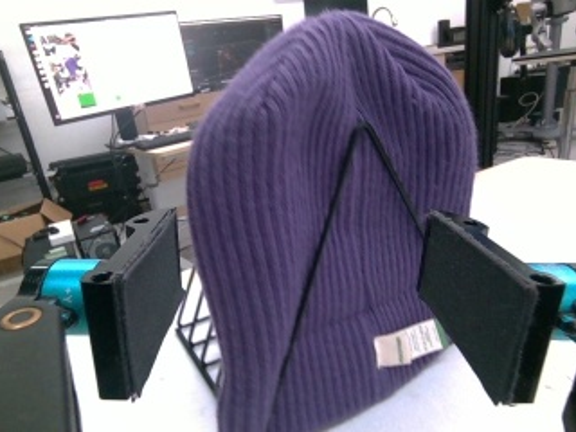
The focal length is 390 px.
(1) depth check: point (566, 164) vs point (533, 87), which is farther
Answer in a sentence.
Solution: In this photo, of point (566, 164) and point (533, 87), the more distant one is point (533, 87).
(2) What's the depth to the small white label at pixel (405, 342) in inches? Answer in a sentence.
Solution: From the viewpoint of this photo, the small white label at pixel (405, 342) is 10.3 inches away.
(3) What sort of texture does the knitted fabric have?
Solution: It has a ribbed texture with raised parallel lines.
(4) How far from point (533, 87) is the small white label at pixel (405, 342) in inches? Answer in a sentence.
Solution: The Euclidean distance from the small white label at pixel (405, 342) to point (533, 87) measures 156.8 inches.
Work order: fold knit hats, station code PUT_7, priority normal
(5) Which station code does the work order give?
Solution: PUT_7
(6) Tell me the distance from the camera to point (71, 207). (in inches) Answer in a sentence.
Solution: The distance between the camera and point (71, 207) comes out to 98.7 inches.
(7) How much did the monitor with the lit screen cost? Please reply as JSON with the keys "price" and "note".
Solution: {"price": null, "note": "The photo doesn't show what the monitor cost."}
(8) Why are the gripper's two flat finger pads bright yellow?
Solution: They're black, not yellow.
